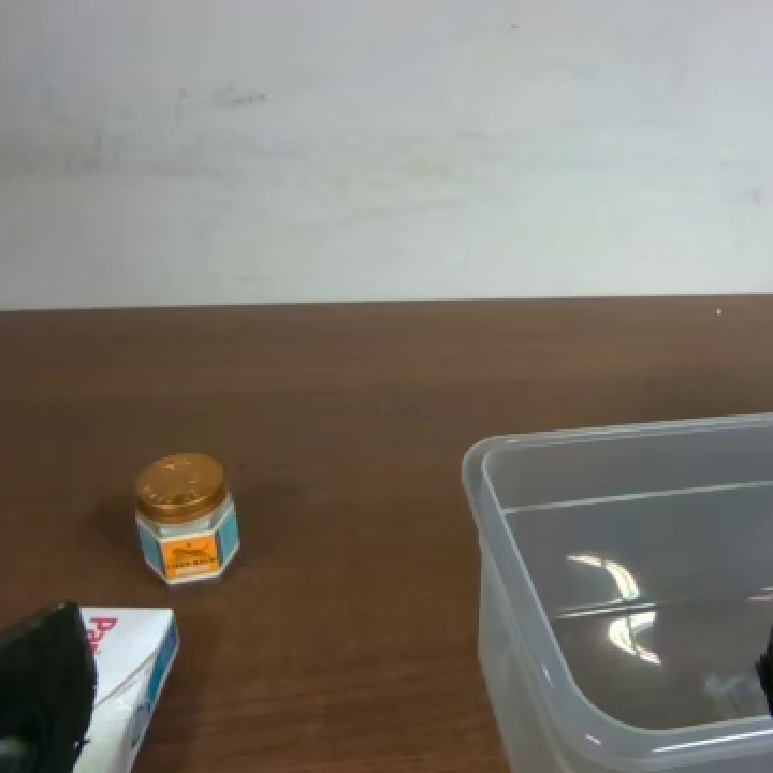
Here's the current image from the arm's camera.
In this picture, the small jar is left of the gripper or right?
left
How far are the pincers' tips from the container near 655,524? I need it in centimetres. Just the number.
22.3
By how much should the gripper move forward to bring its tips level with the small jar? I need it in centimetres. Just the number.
17.8
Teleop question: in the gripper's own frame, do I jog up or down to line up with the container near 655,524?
down
